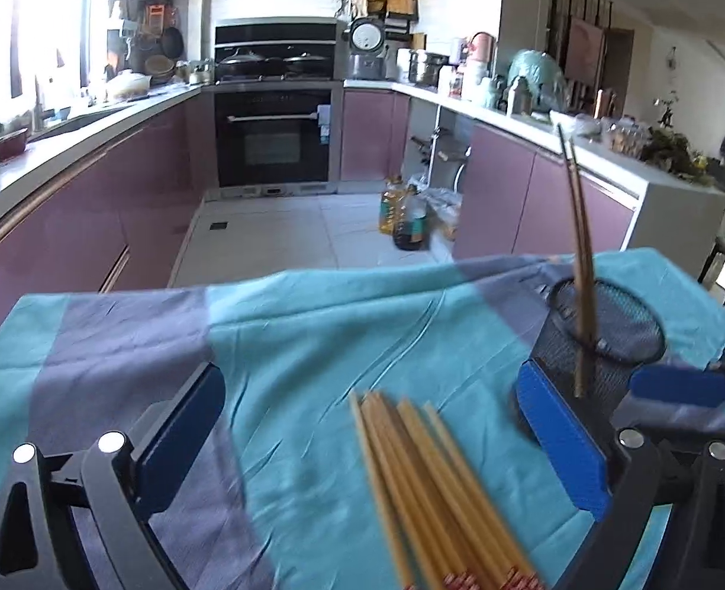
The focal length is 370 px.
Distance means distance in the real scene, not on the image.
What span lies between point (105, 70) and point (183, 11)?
936mm

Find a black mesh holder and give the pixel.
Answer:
(612, 346)

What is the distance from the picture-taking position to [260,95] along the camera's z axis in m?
1.995

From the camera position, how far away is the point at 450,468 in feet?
0.674

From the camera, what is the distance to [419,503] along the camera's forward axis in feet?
0.615

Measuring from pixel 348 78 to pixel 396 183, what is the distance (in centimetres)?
91.8

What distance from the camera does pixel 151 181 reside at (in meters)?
1.205

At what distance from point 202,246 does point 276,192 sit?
789 millimetres

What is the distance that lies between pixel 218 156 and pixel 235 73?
0.584 m

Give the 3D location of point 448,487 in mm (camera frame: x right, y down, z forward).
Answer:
(51, 117, 194)

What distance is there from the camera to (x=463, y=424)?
0.779 feet

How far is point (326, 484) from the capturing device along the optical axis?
0.647 ft

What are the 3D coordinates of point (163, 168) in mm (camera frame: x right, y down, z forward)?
(-876, -530, 1350)

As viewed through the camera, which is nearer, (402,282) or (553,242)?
(402,282)

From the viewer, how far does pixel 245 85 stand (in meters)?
1.928

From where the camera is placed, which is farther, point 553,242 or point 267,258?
point 267,258

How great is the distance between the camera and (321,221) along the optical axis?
2.164m

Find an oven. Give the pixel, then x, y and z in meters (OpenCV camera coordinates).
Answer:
(275,138), at (-0.577, -1.010, 2.189)

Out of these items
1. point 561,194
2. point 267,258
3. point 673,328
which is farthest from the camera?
point 267,258
